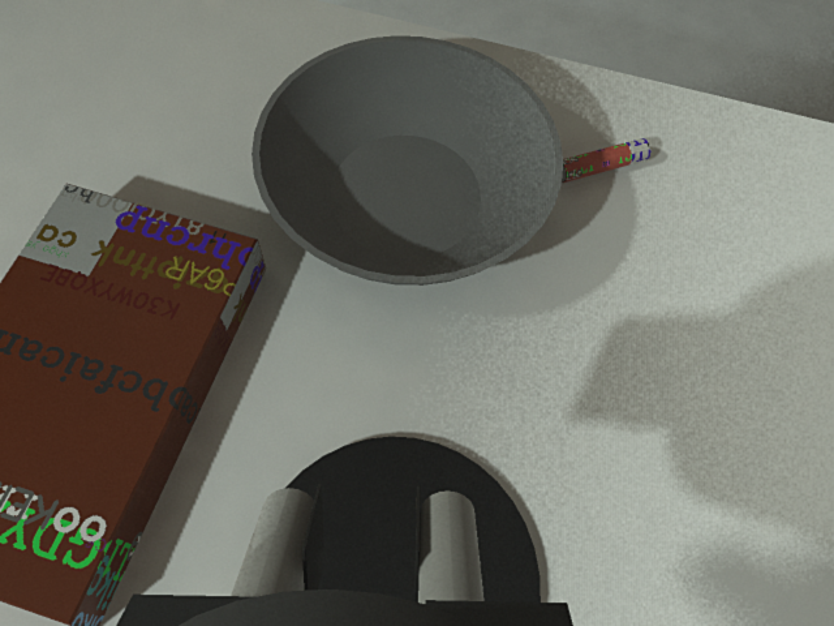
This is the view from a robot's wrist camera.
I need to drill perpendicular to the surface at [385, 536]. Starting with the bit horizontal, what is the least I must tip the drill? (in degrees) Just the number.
90
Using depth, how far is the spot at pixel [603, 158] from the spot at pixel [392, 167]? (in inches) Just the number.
3.8
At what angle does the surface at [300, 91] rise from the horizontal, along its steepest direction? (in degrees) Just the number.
65
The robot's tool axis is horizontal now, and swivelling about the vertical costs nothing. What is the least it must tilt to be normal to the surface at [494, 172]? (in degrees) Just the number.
51
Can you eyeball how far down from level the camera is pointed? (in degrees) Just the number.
64
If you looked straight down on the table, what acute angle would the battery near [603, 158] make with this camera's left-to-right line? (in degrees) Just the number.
20
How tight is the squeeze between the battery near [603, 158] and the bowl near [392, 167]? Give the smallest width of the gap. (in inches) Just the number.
0.8
